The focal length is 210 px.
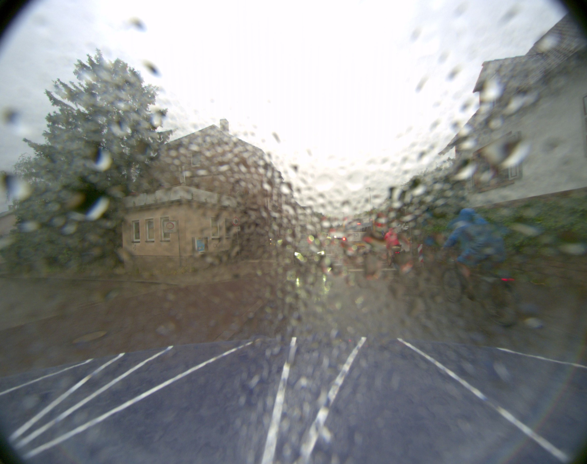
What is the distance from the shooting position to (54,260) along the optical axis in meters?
21.9

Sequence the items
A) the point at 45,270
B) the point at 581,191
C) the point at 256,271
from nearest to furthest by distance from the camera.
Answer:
the point at 581,191, the point at 256,271, the point at 45,270

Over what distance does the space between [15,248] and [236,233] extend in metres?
23.6

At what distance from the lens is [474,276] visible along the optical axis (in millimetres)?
3463

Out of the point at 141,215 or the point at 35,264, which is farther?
the point at 35,264

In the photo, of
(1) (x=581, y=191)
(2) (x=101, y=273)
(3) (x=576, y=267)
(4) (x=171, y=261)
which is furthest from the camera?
(2) (x=101, y=273)

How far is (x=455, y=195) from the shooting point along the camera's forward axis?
1125 centimetres

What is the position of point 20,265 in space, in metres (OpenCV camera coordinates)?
(-28.12, 3.21, 21.13)

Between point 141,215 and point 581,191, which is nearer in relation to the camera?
point 581,191

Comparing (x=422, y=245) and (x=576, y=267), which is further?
(x=422, y=245)

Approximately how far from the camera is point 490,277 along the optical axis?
299cm

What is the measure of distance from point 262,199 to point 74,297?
11.6 metres

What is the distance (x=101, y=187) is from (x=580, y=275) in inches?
832

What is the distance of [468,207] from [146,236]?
1866cm

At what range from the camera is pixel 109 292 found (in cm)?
898

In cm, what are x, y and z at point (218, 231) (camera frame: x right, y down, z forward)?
(-515, -17, 1388)

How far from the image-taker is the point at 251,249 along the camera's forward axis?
47.3ft

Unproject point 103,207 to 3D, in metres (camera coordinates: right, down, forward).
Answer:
(-13.37, -1.87, 14.41)

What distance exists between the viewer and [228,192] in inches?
666

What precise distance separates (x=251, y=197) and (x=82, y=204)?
10.5m

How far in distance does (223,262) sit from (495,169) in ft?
50.6

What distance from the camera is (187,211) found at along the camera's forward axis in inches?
453

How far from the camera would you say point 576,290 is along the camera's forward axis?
4491mm
